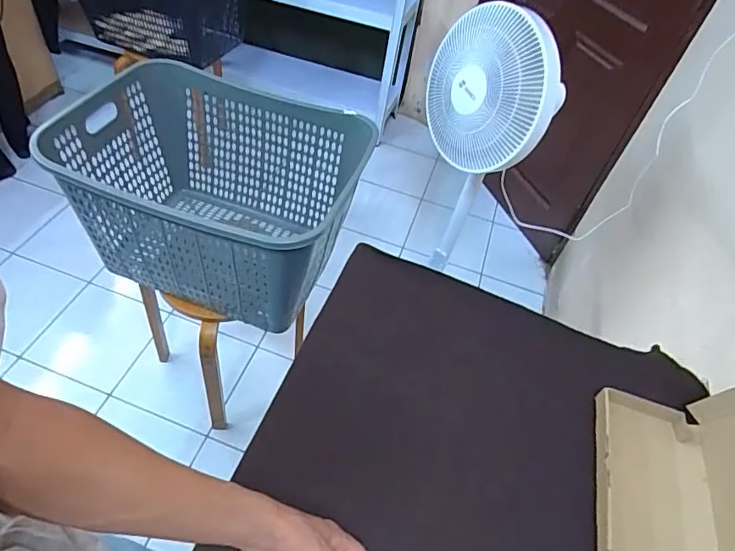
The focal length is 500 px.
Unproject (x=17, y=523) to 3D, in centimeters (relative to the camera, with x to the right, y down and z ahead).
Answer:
(-27.5, 19.5, 38.9)

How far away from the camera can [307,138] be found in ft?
3.71

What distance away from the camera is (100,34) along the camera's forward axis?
167.6 centimetres

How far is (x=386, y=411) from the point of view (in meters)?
0.64

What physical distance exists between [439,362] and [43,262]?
5.077 feet

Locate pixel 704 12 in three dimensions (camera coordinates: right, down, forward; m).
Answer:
(0.829, -0.652, 1.265)

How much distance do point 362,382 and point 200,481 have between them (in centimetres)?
27.4

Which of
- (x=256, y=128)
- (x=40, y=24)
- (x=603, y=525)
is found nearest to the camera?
(x=603, y=525)

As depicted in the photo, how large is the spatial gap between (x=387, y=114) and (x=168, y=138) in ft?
4.75

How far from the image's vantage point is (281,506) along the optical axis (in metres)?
0.46

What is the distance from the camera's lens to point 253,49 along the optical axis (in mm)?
2371

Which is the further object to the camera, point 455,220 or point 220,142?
point 455,220

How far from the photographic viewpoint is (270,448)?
604 mm

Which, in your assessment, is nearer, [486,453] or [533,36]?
[486,453]

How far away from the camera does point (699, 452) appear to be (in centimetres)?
65.7

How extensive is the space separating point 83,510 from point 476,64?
100.4 cm

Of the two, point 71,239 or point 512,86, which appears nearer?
point 512,86

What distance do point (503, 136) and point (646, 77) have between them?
0.74m

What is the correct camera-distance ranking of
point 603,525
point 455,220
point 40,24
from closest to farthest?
point 603,525
point 455,220
point 40,24

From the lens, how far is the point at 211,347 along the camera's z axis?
42.35 inches

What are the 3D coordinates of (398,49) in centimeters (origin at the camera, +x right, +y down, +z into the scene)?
(13.3, -99.5, 218.2)

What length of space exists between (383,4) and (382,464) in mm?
1808

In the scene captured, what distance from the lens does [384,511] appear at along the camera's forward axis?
58.0 cm
